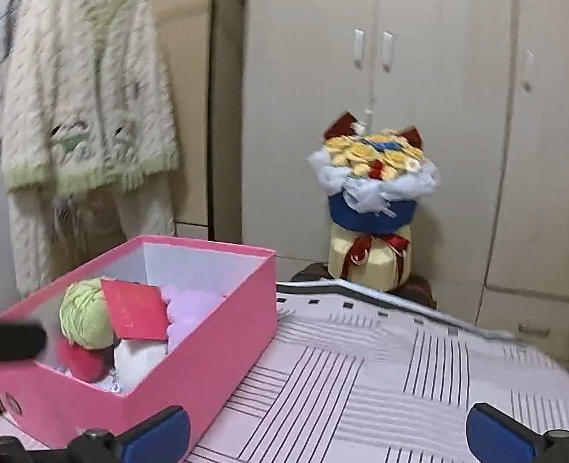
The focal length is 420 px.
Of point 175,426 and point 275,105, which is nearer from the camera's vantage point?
point 175,426

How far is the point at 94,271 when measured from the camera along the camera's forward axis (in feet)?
1.599

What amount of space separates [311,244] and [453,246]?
0.391 metres

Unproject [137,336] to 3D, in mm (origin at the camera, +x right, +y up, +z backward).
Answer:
(-140, -94, -380)

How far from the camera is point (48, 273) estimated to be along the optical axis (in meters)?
1.086

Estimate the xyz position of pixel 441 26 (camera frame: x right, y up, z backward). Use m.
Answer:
(0.371, 0.533, -0.946)

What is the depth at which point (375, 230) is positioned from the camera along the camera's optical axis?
0.905 metres

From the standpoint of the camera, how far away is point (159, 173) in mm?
1368

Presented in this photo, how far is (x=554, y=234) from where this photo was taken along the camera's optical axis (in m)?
0.971

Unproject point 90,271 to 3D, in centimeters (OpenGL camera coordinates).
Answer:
(-23.4, -4.0, -48.1)

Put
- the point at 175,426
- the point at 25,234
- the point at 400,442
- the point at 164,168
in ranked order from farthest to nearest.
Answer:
1. the point at 164,168
2. the point at 25,234
3. the point at 400,442
4. the point at 175,426

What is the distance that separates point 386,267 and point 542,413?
565mm

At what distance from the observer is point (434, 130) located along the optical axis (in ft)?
3.354

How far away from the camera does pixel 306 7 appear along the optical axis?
3.423 ft

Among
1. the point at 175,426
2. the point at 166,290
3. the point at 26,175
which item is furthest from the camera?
the point at 26,175

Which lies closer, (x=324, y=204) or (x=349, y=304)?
(x=349, y=304)

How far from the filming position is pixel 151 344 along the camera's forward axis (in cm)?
39.7

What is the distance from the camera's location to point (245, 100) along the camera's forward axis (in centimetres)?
116.3

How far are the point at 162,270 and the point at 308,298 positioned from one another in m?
0.225

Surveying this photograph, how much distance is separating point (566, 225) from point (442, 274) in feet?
1.222

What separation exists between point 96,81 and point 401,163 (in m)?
0.852

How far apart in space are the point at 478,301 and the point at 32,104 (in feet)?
4.226

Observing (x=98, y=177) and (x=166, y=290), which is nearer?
(x=166, y=290)
